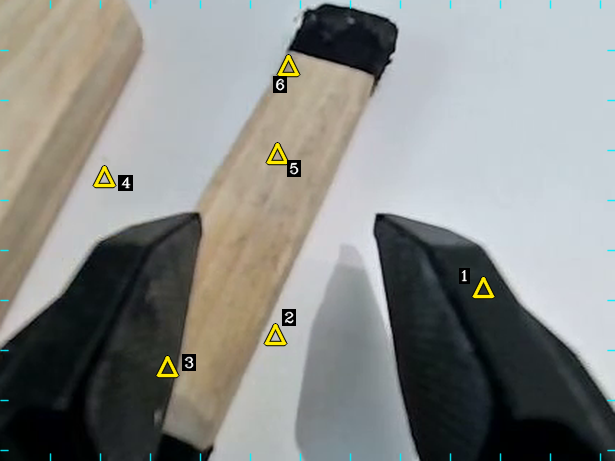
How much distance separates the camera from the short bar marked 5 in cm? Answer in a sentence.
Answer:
From the lens, the short bar marked 5 is about 11.1 centimetres away.
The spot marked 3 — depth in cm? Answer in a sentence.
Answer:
From the viewpoint of this photo, the spot marked 3 is 8.1 centimetres away.
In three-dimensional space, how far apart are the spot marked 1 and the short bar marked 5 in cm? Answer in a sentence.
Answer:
The real-world distance between the spot marked 1 and the short bar marked 5 is approximately 6.2 centimetres.
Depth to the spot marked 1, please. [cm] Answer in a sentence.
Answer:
The camera sees the spot marked 1 at a depth of 6.8 centimetres.
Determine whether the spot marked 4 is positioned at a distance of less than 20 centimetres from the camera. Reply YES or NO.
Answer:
YES
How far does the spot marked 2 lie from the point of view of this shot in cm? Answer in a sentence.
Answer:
Looking through the camera, the spot marked 2 is about 10.1 centimetres away.
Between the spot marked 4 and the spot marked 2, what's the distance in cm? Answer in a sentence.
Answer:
The distance of the spot marked 4 from the spot marked 2 is about 6.0 centimetres.
